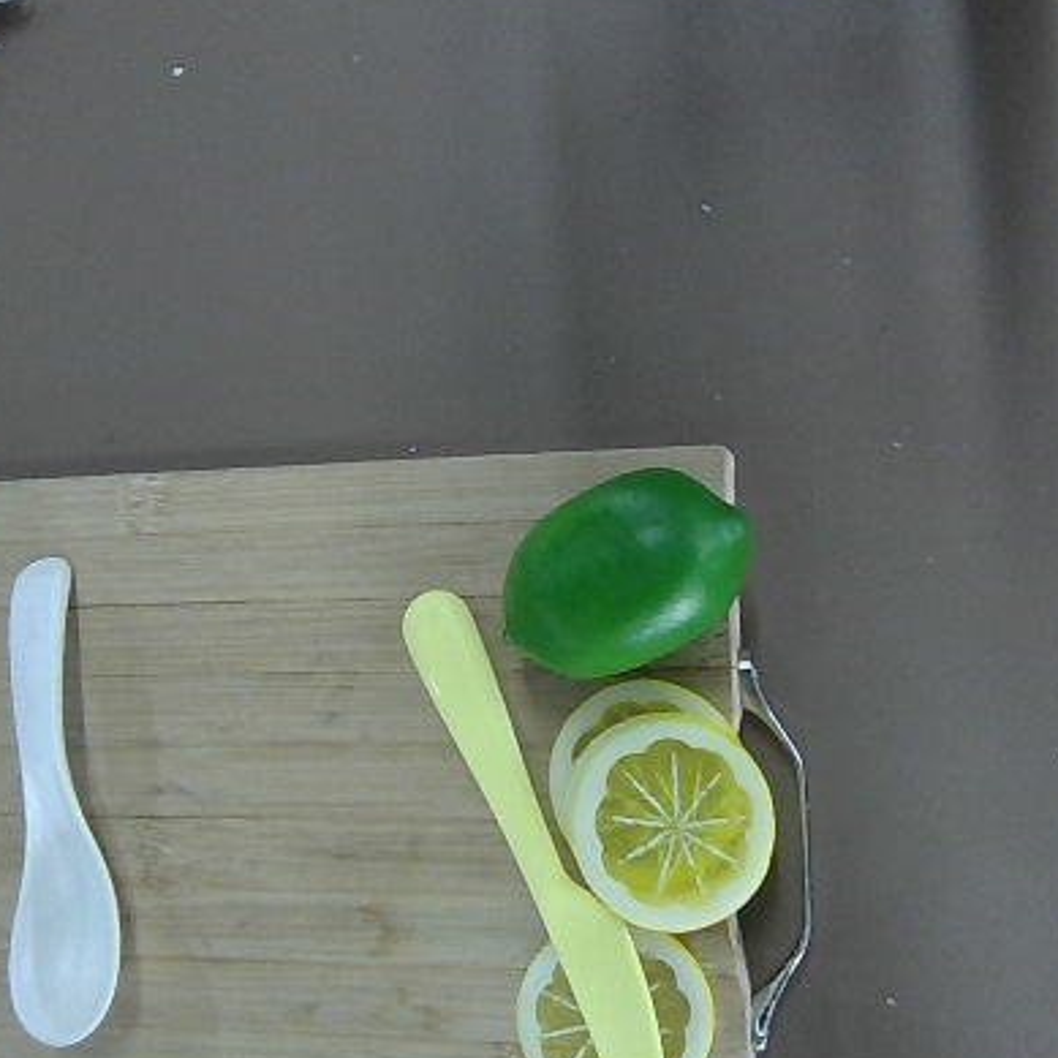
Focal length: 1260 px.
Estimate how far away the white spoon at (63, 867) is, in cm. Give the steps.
Actual size: about 14.9 cm
Endpoints: (63, 561), (63, 1045)
Apparent size = 1045 - 561 = 484 px
Distance from the camera = focal length * actual size / apparent size = 1260 * 14.9 / 484 = 38.8 cm
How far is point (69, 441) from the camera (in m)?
0.420
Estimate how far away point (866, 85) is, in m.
0.371
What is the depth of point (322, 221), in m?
0.403
